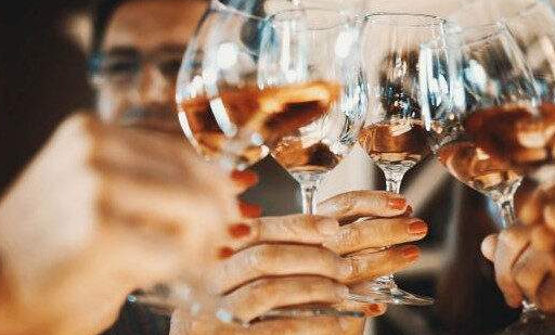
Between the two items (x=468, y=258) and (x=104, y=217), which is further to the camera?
(x=468, y=258)

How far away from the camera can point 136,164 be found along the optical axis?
37 centimetres

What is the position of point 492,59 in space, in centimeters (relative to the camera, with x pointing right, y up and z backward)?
(15, 8, -46)

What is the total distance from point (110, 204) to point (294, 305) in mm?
148

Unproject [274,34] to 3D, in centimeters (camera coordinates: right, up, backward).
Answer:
(0, 10, -46)

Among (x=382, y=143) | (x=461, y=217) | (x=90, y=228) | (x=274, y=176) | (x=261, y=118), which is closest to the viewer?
(x=90, y=228)

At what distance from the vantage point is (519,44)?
0.46m

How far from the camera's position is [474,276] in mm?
1064

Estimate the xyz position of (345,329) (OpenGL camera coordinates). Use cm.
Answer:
(5, -13, -50)

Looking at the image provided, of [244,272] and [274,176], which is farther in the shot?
[274,176]

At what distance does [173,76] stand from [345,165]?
0.68m

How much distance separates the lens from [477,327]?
108 cm

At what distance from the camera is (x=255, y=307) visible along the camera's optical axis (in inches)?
17.3

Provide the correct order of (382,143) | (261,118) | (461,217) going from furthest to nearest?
(461,217), (382,143), (261,118)

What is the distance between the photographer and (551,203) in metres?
0.44

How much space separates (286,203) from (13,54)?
0.68m

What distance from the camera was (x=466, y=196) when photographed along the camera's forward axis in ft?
3.15

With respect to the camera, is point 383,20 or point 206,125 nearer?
point 206,125

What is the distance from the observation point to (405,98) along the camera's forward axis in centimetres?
53

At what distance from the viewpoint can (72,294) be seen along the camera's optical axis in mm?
427

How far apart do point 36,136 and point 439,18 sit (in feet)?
1.42

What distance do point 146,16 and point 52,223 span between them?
0.34 m

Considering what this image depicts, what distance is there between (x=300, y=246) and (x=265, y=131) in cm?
9
